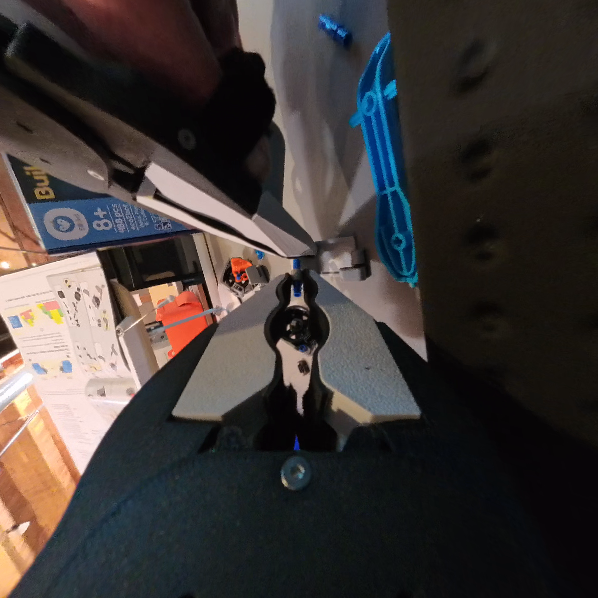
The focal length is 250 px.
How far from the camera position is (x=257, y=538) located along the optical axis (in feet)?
0.14

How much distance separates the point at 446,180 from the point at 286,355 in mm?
254

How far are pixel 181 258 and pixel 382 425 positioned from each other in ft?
5.19

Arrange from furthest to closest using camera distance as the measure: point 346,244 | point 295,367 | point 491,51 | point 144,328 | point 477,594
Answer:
point 144,328 > point 295,367 > point 346,244 > point 491,51 > point 477,594

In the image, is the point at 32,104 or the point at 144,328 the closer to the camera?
the point at 32,104

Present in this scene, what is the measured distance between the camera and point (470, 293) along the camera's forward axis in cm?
8.0

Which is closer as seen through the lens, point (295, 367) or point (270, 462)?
point (270, 462)

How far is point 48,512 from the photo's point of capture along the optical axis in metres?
3.71

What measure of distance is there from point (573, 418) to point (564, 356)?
0.056 feet

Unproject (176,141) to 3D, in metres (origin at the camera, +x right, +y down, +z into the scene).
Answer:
(-0.037, -0.048, 0.076)

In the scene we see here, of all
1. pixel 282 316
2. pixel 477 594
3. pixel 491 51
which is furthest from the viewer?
pixel 282 316

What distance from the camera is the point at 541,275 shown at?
0.06 meters

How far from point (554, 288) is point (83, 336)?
0.54 metres

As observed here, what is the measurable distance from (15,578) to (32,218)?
483.9cm

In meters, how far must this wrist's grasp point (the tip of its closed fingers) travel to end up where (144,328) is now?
0.35

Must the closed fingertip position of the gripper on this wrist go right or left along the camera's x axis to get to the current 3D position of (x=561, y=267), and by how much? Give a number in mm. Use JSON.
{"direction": "right", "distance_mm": 62}

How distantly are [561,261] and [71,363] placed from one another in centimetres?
61.4

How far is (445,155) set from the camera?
0.07 meters

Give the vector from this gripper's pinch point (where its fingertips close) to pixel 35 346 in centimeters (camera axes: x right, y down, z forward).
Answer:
(-48.0, 10.3, 30.6)

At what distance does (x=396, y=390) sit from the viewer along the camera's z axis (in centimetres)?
6.9

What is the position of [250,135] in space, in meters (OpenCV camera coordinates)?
(-0.019, -0.063, 0.097)

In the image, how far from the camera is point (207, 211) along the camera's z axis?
114mm

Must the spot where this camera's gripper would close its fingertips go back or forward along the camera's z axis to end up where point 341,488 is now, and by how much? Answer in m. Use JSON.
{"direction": "back", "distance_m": 0.105}

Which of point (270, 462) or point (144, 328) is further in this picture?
point (144, 328)

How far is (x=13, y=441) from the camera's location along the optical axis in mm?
3251

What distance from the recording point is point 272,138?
0.414 ft

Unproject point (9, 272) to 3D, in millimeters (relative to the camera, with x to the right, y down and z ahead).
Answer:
(-486, -44, 421)
